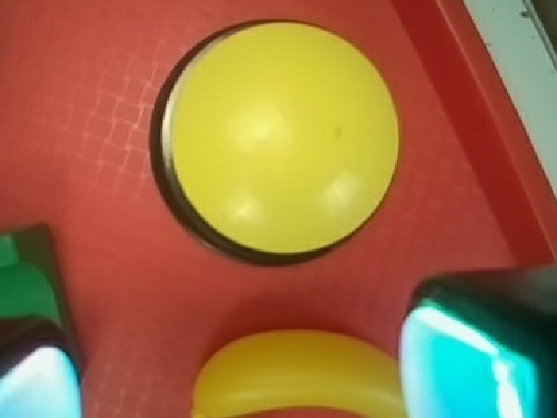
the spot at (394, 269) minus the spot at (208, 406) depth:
26 mm.
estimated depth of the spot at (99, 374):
166 mm.
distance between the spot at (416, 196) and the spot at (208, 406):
110 mm.
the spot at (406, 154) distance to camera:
178 mm.
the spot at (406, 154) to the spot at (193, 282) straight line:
97 mm.
